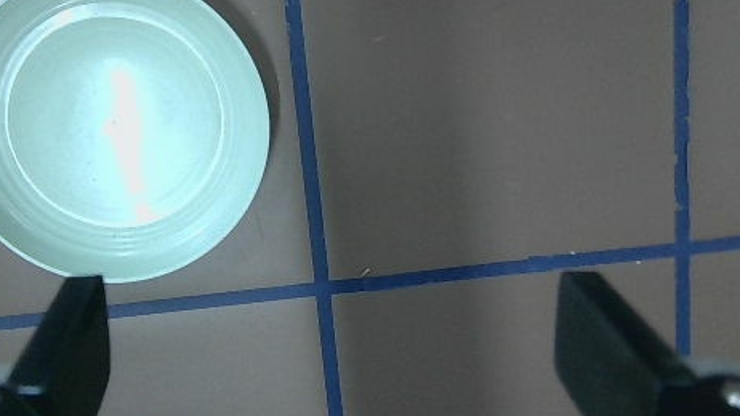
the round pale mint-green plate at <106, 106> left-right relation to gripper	Left
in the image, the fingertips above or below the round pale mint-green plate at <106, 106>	Below
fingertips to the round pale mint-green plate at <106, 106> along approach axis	31.1 cm
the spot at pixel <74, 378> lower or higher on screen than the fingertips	Lower
